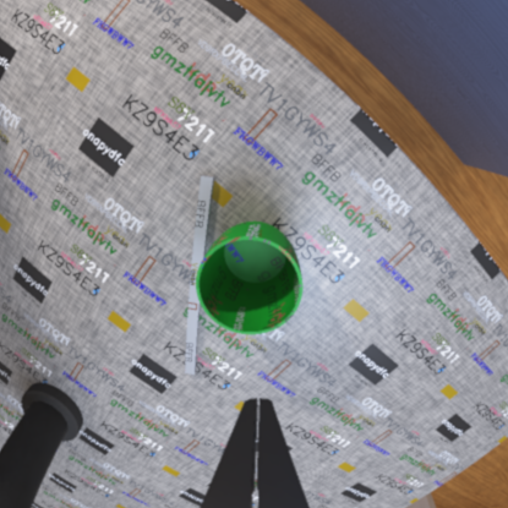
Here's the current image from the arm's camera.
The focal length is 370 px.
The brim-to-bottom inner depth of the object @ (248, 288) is 7.2 cm.
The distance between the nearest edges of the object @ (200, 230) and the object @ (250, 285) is 1.5 cm.
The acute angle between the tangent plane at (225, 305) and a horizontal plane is 87°.
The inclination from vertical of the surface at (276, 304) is 4°.
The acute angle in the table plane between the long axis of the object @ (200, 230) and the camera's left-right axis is 82°.
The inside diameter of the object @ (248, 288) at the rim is 7.1 cm.
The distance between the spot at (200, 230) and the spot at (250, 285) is 6.6 cm.
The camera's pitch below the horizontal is 70°.
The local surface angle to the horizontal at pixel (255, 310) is 86°.
